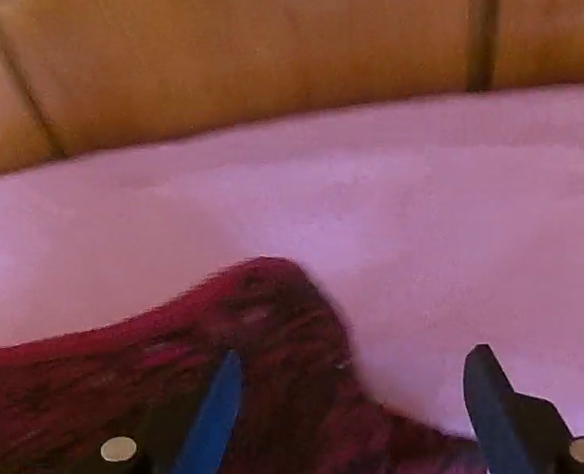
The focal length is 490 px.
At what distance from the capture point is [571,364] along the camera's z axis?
0.608ft

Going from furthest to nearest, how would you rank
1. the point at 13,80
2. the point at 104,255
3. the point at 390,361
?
the point at 13,80 > the point at 104,255 > the point at 390,361

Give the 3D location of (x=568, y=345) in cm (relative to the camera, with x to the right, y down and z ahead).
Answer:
(12.3, 5.0, 19.2)

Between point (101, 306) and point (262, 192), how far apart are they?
0.119 meters

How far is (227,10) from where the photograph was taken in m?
0.367

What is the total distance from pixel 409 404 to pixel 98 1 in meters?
0.362

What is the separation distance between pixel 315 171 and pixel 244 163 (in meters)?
0.051

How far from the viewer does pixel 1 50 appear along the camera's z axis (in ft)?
1.167

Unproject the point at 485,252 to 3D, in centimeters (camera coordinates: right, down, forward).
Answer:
(9.9, 0.8, 23.9)

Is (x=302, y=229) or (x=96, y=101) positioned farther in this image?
(x=96, y=101)

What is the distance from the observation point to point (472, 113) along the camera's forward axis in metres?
0.333

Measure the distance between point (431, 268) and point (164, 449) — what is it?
184 mm

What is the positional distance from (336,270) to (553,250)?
11.5cm

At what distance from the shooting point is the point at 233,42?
1.271ft

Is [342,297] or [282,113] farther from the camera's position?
[282,113]

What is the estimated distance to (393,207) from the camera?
0.275 meters

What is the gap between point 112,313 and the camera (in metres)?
0.251

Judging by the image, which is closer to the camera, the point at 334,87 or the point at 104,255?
the point at 104,255

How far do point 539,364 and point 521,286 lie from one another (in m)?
0.045

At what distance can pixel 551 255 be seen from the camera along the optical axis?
9.01 inches

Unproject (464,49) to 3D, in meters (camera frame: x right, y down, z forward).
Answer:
(0.152, -0.170, 0.400)

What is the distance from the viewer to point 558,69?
41.1 centimetres

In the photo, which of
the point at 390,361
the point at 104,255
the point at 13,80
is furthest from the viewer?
the point at 13,80
